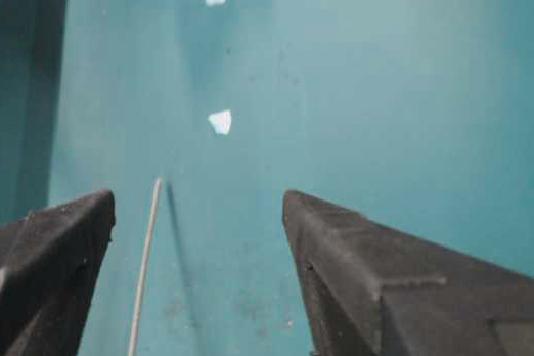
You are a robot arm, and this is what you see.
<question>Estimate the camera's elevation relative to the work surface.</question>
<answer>261 millimeters</answer>
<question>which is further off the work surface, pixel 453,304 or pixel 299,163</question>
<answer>pixel 453,304</answer>
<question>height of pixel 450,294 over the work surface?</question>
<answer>192 millimeters</answer>
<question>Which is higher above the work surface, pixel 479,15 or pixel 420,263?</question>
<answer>pixel 420,263</answer>
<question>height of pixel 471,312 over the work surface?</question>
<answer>194 millimeters</answer>
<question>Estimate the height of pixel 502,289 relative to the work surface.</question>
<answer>191 millimeters</answer>
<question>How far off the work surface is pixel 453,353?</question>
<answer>198 millimeters</answer>
